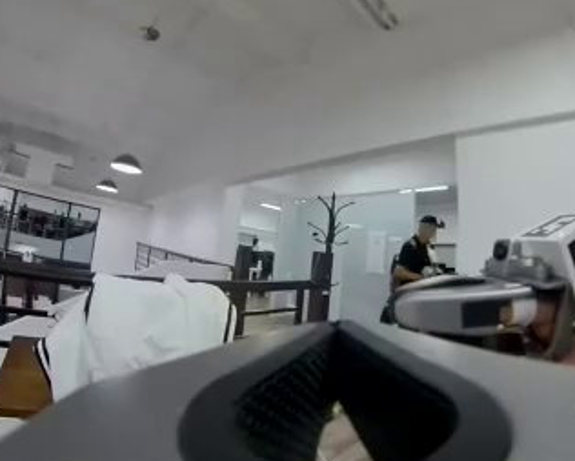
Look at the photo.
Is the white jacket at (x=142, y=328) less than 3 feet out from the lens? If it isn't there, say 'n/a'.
yes
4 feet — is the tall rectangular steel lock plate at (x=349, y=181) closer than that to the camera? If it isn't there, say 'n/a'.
n/a
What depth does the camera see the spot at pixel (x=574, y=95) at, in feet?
approximately 3.4 feet
